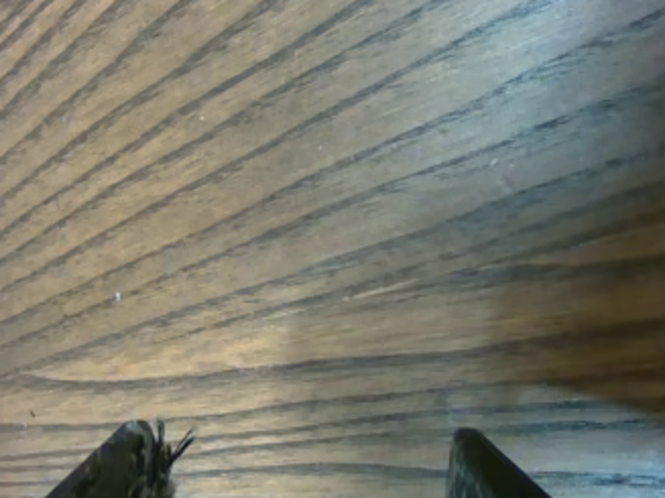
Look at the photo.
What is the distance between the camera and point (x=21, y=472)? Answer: 19.2 cm
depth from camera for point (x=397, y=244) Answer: 11.5 cm
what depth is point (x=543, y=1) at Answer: 9.4 cm
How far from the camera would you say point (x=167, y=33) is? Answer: 12.7 cm
